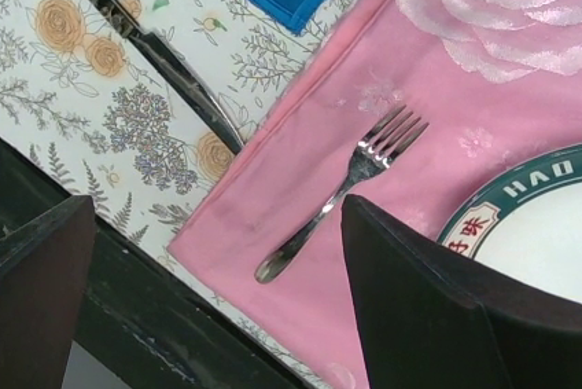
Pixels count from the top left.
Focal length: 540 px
how much further does the gripper need to advance to be level with the green-rimmed white plate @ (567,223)
(in centimeters) Tell me briefly. I'd say 7.1 cm.
what's the side-to-side gap from the fingers to the napkin @ (505,24)
(in centimeters) Tell me briefly. 14.5 cm right, roughly.
Tell me whether the knife is left or right of the end effector. Tell me briefly. Left for the knife.
How far to the side of the end effector does the fork lie? (in centimeters) Tell me briefly. Estimate: 10.1 cm right.
Looking at the image, how far left or right of the fingertips is the green-rimmed white plate? (in centimeters) Tell me briefly. It's 19.0 cm right.
What distance is the fork from the camera at? (in centimeters) Tell me briefly. The camera is 31.1 cm from the fork.
